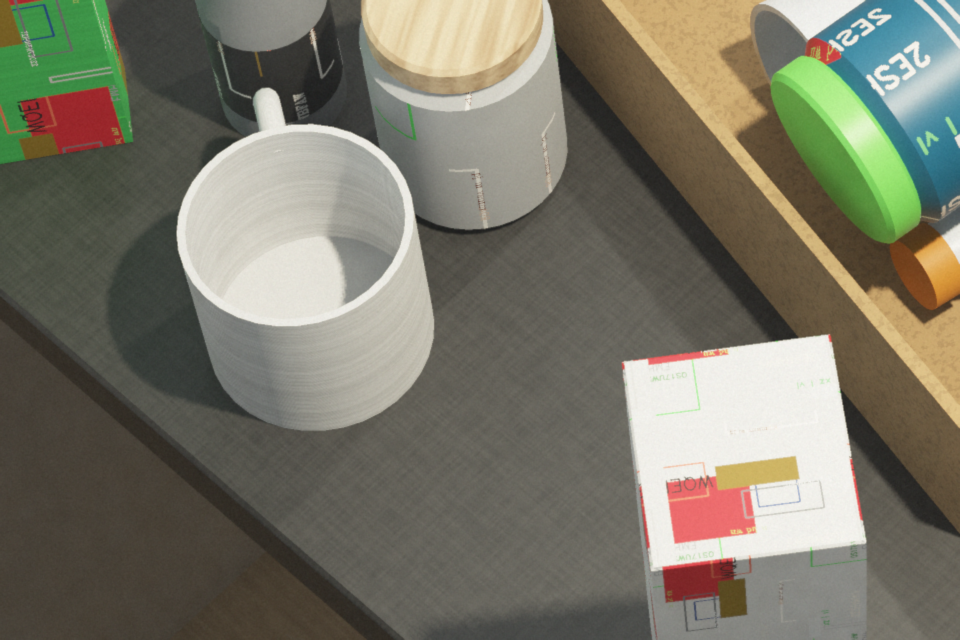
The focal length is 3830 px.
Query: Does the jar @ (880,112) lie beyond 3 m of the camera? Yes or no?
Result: no
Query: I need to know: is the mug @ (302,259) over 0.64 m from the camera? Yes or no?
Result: yes
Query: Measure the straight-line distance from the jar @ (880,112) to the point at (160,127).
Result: 0.32 m
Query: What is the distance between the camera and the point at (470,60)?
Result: 1.39 m
